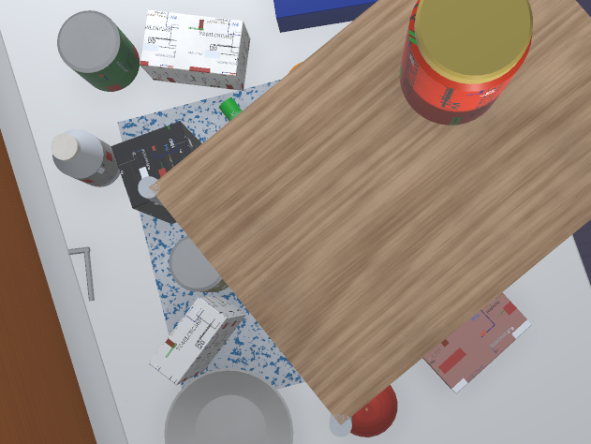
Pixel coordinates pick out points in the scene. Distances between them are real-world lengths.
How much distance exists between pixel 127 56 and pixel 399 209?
0.570 meters

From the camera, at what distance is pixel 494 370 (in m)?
1.139

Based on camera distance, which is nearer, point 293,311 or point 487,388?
point 293,311

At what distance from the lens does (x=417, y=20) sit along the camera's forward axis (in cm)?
54.3

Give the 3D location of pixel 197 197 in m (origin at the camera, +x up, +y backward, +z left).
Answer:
(0.018, -0.681, 0.072)

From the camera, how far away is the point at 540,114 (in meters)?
0.671

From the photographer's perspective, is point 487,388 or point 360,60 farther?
point 487,388

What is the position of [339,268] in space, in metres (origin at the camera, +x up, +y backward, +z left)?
(-0.033, -0.671, -0.032)

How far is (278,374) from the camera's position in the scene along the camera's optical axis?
1154 mm

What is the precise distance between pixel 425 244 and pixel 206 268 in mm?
426

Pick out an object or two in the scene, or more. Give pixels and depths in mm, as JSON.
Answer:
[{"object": "box", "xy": [197, 338], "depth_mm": 981}, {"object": "hex key", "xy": [87, 268], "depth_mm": 1173}, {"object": "plate", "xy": [229, 434], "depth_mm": 1148}]

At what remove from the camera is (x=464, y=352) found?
1.072 m

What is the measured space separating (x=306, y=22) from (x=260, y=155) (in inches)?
20.60

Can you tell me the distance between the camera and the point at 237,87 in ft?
3.833

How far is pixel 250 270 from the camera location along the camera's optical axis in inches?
26.55

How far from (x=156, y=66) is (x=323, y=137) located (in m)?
0.486

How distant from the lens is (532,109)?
2.202 feet
